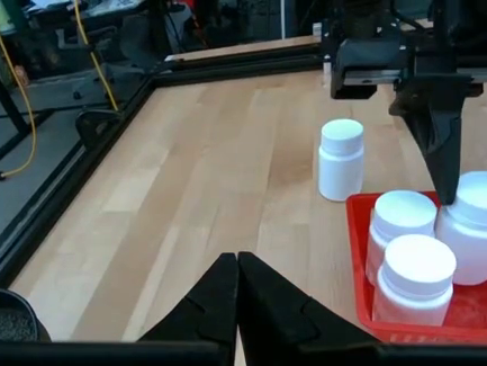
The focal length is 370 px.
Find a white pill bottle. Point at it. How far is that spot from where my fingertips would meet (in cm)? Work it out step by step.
Where the fingertips would meet: pixel (238, 269), depth ≈ 11.0 cm
White pill bottle: pixel (342, 131), depth ≈ 31.2 cm
Ahead = object depth - fingertip depth = 31.2 - 11.0 = 20.2 cm
Right of the fingertips ≈ 10.8 cm
Down from the fingertips ≈ -8.3 cm
Total distance = sqrt(ahead^2 + right^2 + down^2) = sqrt(20.2^2 + 10.8^2 + (-8.3)^2) = 24.4 cm
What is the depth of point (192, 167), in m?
0.44
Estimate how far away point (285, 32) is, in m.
0.85
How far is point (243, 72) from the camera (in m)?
0.60
